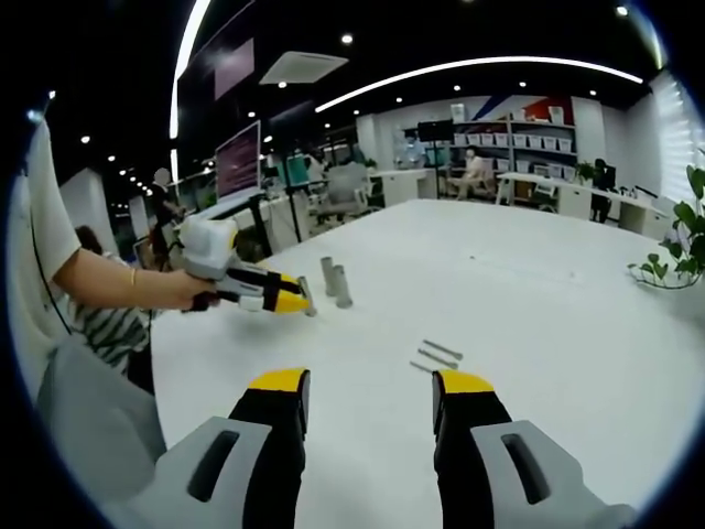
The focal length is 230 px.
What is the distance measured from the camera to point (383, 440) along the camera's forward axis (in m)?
0.159

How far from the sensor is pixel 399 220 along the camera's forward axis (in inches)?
30.32

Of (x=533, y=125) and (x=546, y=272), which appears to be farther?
(x=533, y=125)

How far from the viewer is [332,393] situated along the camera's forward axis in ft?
0.698

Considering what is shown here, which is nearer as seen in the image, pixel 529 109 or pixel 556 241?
pixel 556 241

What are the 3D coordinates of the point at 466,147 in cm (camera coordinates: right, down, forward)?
(226.5, -270.2, 429.8)

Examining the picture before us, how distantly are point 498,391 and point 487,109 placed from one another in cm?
583.1

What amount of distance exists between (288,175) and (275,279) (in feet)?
5.627

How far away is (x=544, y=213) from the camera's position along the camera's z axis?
716 millimetres

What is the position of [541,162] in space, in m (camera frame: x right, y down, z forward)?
(3.510, -2.116, 3.264)

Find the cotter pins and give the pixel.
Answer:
[452, 364]

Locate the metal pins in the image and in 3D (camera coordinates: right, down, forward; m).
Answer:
(336, 282), at (-0.040, 0.019, 0.341)

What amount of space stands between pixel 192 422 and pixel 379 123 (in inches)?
264.97

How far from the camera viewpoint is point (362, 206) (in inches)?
104.13

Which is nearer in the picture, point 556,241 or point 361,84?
point 556,241

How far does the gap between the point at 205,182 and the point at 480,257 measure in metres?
5.649

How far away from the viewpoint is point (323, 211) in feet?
8.903

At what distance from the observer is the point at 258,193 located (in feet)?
2.031

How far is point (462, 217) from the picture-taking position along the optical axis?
73.4 centimetres
